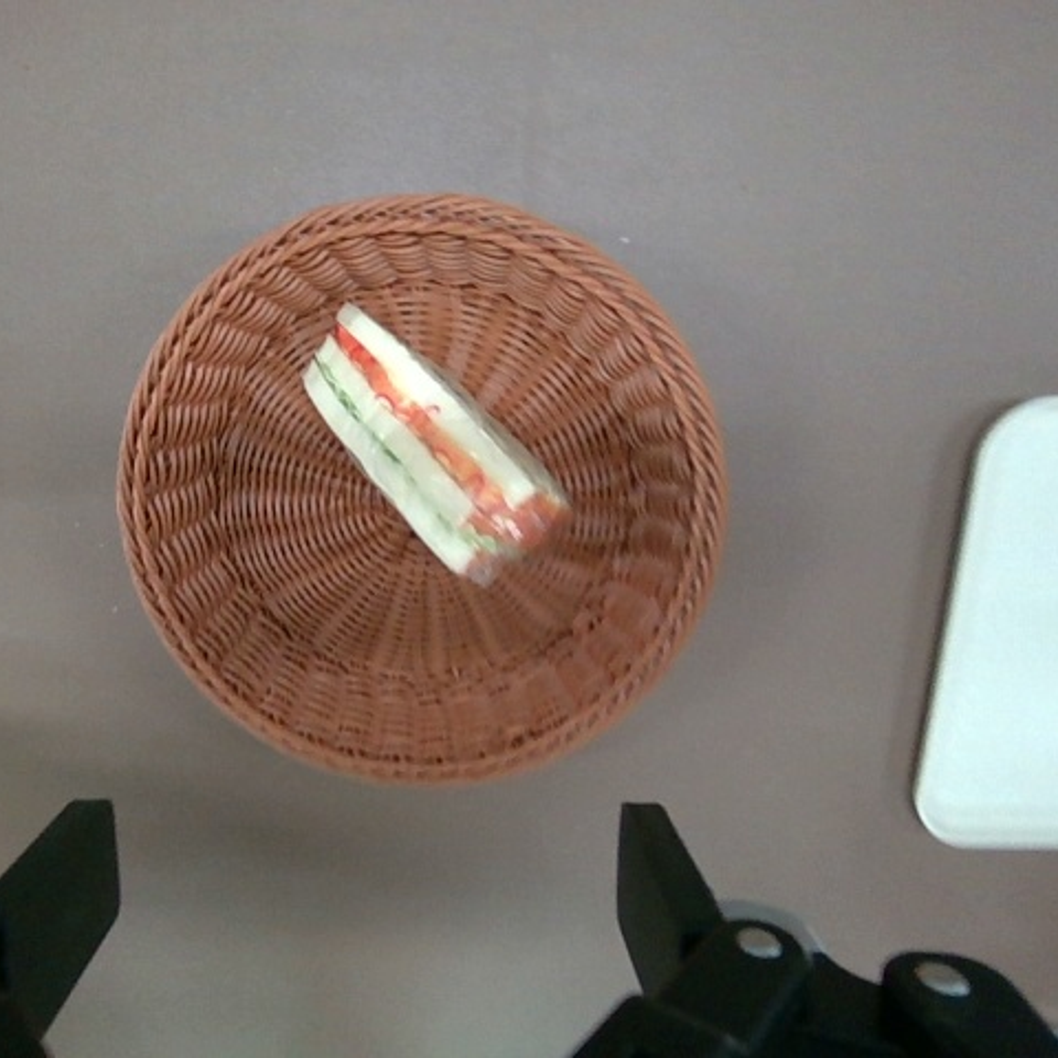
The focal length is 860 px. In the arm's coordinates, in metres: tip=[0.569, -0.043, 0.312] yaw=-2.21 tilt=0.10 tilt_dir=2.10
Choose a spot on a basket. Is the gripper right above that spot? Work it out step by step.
Basket: pixel (234, 638)
Going straight down, the gripper lands at: (433, 491)
Error right in the picture ≈ -0.107 m
Error up in the picture ≈ -0.074 m
Picture right, in the arm's axes = (cos(yaw), sin(yaw)) = (cos(-2.21), sin(-2.21)) = (-0.597, -0.803)
Picture up, in the arm's axes = (-sin(yaw), cos(yaw)) = (0.803, -0.597)
Move = error right · picture right + error up · picture up = -0.107 · (-0.597, -0.803) + (-0.074) · (0.803, -0.597) = (0.004, 0.130) m
New position = tip + move = (0.569, -0.043) + (0.004, 0.130) = (0.573, 0.087) m
Length of the move = √(0.004² + 0.130²) = 0.130 m
Lined up (within 0.02 m)? 0.130 ≥ 0.02, so no
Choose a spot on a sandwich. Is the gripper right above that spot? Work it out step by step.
Sandwich: pixel (428, 444)
Going straight down, the gripper lands at: (433, 491)
Error right in the picture ≈ 0.002 m
Error up in the picture ≈ 0.041 m
Picture right, in the arm's axes = (cos(yaw), sin(yaw)) = (cos(-2.21), sin(-2.21)) = (-0.597, -0.803)
Picture up, in the arm's axes = (-sin(yaw), cos(yaw)) = (0.803, -0.597)
Move = error right · picture right + error up · picture up = 0.002 · (-0.597, -0.803) + 0.041 · (0.803, -0.597) = (0.032, -0.026) m
New position = tip + move = (0.569, -0.043) + (0.032, -0.026) = (0.601, -0.069) m
Length of the move = √(0.032² + (-0.026)²) = 0.041 m
Lined up (within 0.02 m)? 0.041 ≥ 0.02, so no
